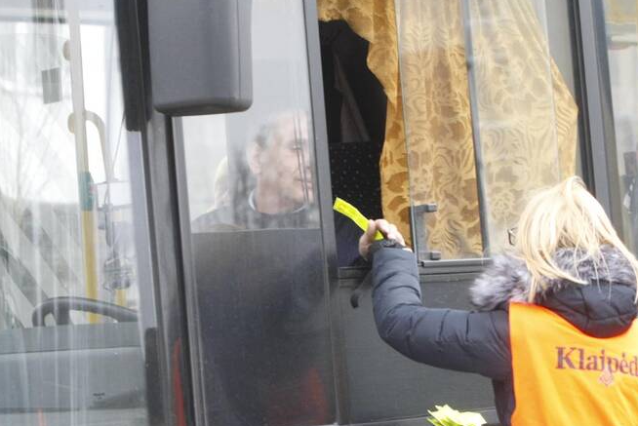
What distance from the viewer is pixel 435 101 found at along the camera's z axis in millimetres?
7789

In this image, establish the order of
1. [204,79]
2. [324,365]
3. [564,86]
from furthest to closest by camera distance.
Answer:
1. [564,86]
2. [324,365]
3. [204,79]

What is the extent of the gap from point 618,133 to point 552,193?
1.95 metres

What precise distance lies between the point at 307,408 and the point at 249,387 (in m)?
0.26

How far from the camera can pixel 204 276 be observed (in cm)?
645

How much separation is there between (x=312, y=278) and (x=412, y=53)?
1110 mm

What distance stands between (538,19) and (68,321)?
2539 mm

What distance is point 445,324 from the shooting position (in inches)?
251

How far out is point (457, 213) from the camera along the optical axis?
7.77m

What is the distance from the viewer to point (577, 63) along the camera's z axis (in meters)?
8.20

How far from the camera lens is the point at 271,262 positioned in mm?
6747

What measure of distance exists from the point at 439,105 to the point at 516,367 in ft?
5.77

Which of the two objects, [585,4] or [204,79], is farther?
[585,4]

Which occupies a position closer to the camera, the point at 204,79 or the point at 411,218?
the point at 204,79

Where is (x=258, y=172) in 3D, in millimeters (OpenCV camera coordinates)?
(-160, -108, 6773)

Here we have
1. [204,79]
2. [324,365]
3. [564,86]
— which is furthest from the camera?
[564,86]

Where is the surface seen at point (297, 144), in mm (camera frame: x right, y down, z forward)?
(-59, -185, 6980)

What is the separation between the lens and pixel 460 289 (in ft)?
25.0

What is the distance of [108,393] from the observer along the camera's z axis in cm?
606

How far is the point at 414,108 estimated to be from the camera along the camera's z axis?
775cm

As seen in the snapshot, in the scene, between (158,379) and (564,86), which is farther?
(564,86)

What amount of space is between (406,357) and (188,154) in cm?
91

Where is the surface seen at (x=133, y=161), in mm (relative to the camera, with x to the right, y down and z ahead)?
(-450, -125, 6246)
